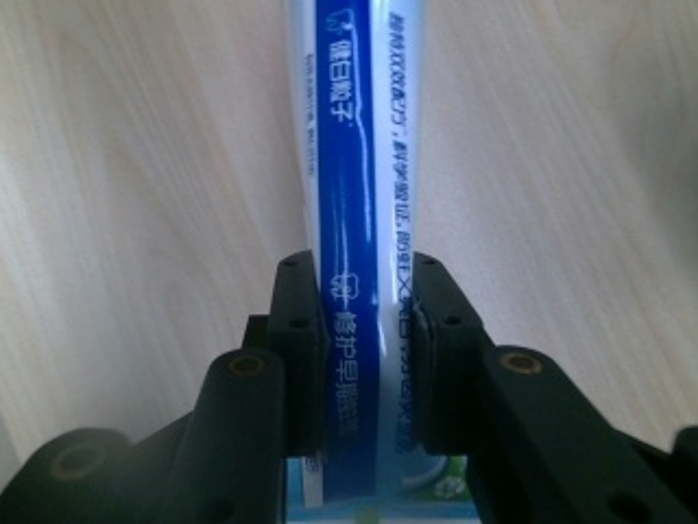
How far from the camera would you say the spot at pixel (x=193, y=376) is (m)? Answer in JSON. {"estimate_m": 0.162}
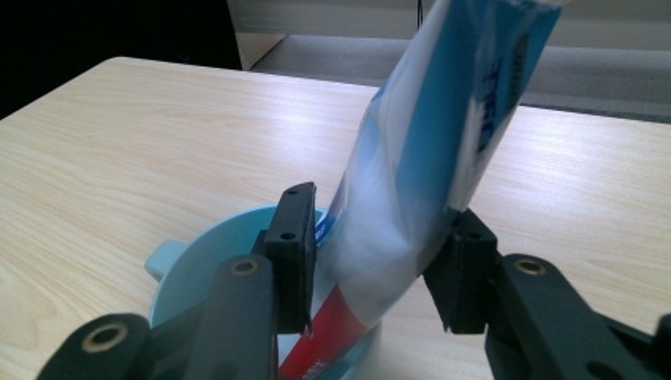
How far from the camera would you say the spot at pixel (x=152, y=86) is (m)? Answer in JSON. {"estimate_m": 0.483}
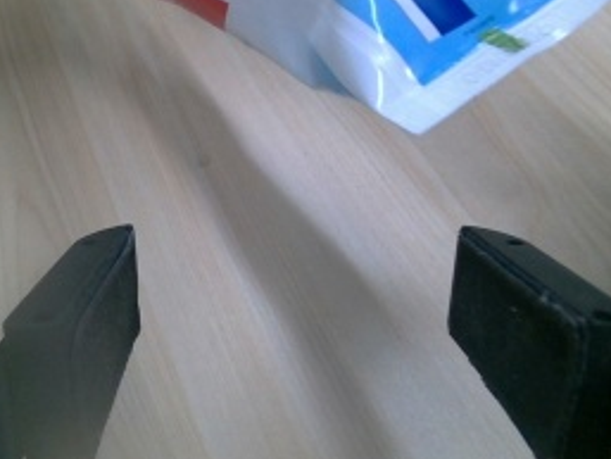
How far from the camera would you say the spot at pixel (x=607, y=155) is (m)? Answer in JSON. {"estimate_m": 0.213}
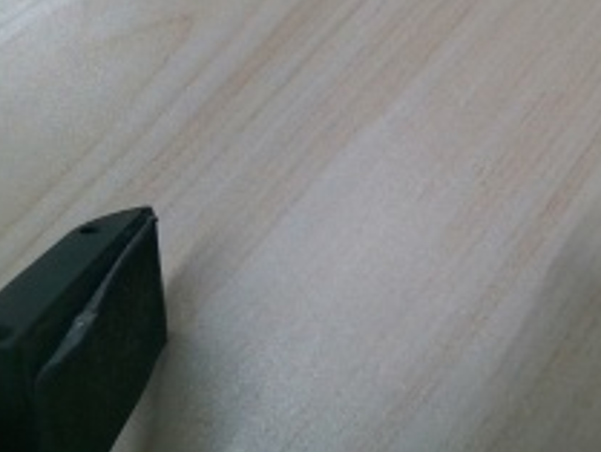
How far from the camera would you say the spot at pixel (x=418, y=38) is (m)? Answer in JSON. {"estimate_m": 0.132}
